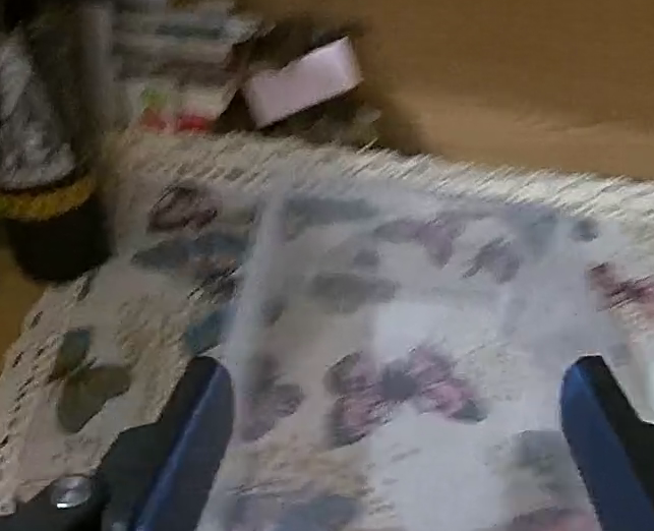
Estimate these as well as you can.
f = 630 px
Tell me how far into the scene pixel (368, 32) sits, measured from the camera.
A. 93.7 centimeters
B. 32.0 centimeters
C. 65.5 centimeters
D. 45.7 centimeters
D.
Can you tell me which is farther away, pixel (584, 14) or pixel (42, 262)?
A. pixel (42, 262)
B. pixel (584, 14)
B.
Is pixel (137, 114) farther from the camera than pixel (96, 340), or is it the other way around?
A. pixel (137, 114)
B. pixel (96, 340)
A.
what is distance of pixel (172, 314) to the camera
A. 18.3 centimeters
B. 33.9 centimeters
B.
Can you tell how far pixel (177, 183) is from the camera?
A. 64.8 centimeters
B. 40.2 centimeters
B.
